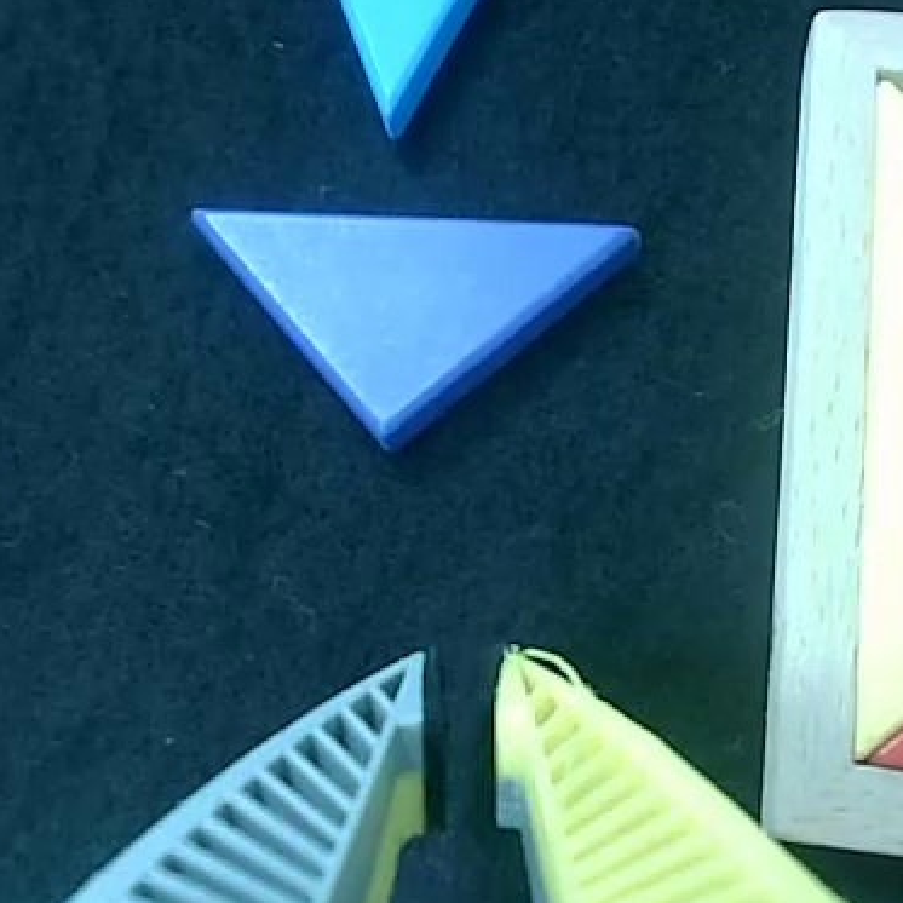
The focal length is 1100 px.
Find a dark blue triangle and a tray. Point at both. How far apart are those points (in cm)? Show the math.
Dark blue triangle: at (407, 303), depth ≈ 15.4 cm
Tray: at (807, 432), depth ≈ 15.0 cm
Gap across the image ≈ 5.8 cm
Depth gap = 15.4 - 15.0 = 0.4 cm
Straight-line distance = √(gap across the image² + depth gap²) = √(5.8² + 0.4²) = 5.8 cm
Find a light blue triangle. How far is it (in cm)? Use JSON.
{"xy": [412, 15], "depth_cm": 17.0}
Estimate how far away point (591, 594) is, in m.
0.15
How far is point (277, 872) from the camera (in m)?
0.09
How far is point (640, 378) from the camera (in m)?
0.16
